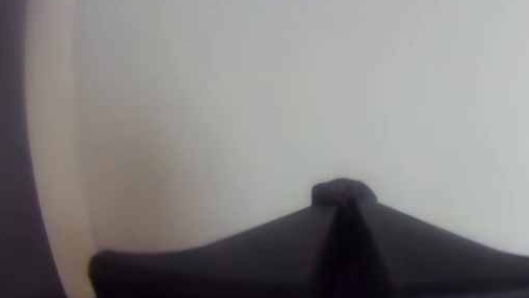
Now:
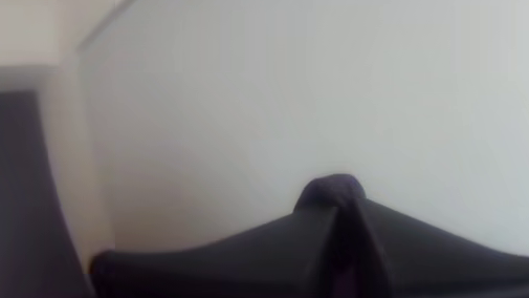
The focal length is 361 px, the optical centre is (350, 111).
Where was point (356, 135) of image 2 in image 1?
[432, 83]
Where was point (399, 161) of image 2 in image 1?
[476, 123]
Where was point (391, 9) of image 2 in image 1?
out of view
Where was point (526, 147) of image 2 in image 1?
out of view
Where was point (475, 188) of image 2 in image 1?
out of view
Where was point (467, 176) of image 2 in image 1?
out of view
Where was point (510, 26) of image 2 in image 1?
out of view
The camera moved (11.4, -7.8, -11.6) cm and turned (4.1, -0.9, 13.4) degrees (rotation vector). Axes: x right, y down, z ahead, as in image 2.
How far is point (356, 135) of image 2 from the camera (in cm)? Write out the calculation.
Same point in image 1: (432, 83)
Lens distortion: small
With the camera's turn undone = (432, 83) rotated by (-4.1, 0.9, -13.4) degrees = (432, 90)
Disparity in x = 432 - 356 = 76 px
Pixels from centre = 432 - 350 = 82 px
Depth = (focal length * move right - pixels from centre * move ahead) / disparity = (361 * 11.4 - 82 * (-11.6)) / 76 = (4115.4 - (-951.2)) / 76 = 5066.6 / 76 = 66.7 cm
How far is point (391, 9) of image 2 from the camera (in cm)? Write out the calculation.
Same point in image 1: out of view, so can't triangulate
Depth by eye ~ 61.9 cm
